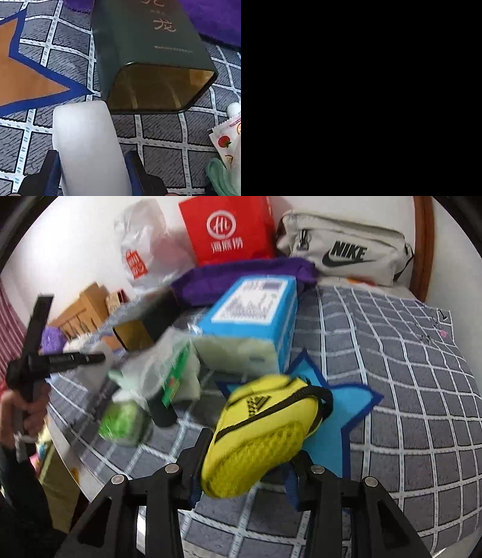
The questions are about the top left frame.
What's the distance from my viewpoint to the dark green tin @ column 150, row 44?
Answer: About 5.6 in
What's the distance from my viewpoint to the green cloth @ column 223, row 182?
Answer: About 6.0 in
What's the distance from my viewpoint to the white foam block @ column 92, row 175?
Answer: About 3.8 in
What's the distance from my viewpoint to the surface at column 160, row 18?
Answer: About 6.5 in
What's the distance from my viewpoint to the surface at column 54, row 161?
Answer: About 3.9 in
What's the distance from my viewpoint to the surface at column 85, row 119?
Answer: About 4.3 in
